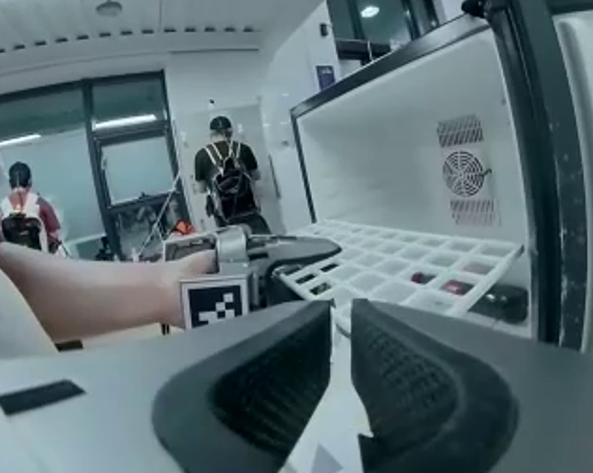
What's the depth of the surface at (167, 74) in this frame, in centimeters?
275.1
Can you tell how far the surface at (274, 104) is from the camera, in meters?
2.921
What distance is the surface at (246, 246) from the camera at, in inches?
11.3
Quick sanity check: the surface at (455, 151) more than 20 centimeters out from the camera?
Yes
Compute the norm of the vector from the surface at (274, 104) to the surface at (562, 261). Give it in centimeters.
318.1
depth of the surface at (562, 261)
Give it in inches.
5.4
